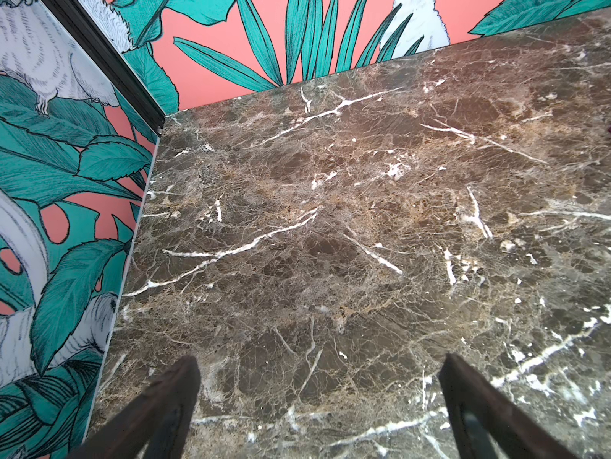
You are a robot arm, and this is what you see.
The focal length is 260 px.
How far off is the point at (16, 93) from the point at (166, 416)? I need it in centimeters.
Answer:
44.6 cm
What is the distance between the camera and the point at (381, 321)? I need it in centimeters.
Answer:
27.9 cm
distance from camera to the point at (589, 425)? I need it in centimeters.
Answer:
20.9 cm
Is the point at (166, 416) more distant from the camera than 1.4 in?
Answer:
yes
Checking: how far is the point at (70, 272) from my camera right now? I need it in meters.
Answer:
0.351 m
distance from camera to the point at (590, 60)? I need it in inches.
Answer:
14.8 in
